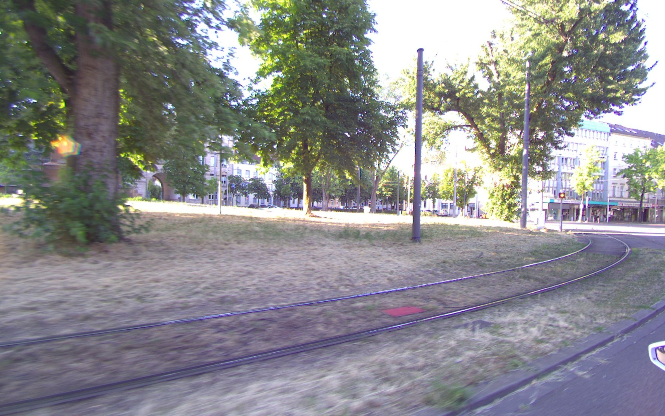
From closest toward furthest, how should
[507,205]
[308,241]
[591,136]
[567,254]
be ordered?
[308,241] → [567,254] → [507,205] → [591,136]

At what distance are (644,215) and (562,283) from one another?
97052 millimetres

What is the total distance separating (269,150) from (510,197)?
21.6 m

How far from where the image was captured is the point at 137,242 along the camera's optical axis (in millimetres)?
8044

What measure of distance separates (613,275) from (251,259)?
8678 mm

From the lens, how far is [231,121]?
740cm

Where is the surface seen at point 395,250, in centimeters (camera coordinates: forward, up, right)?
(981, -112, 174)

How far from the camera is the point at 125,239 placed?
26.3ft

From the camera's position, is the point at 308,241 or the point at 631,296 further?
the point at 308,241

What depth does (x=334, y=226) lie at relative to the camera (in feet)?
49.6

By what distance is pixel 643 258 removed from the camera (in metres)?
11.3

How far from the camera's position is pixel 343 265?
7724mm

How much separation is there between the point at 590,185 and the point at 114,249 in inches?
3432

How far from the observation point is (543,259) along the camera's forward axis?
10398 millimetres

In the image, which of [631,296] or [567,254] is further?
[567,254]

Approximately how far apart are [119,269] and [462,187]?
67.7 m

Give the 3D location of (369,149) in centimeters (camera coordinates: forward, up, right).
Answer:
(1775, 307, 179)

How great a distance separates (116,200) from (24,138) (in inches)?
415

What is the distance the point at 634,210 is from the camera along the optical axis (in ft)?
251

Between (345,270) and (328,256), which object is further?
(328,256)

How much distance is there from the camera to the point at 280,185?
78.0 meters

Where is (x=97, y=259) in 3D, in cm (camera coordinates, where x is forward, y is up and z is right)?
(656, -91, -458)

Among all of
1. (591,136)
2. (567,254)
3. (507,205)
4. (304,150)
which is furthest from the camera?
(591,136)
